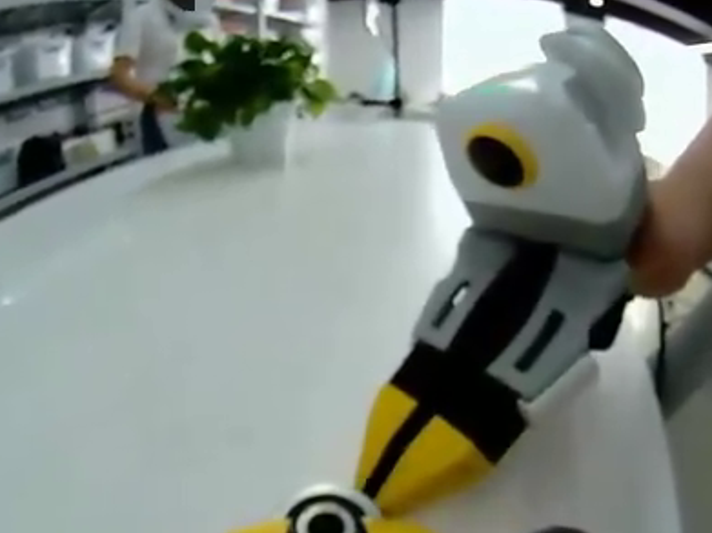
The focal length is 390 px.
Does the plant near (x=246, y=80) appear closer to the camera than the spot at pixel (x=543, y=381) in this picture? no
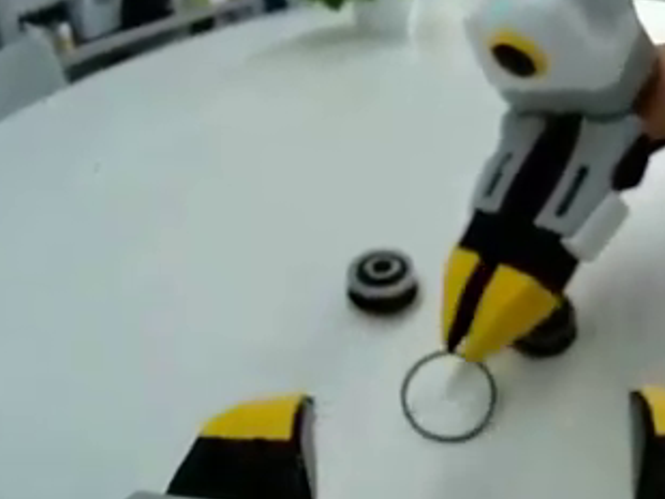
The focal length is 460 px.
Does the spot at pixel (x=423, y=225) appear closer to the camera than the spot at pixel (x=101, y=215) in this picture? yes
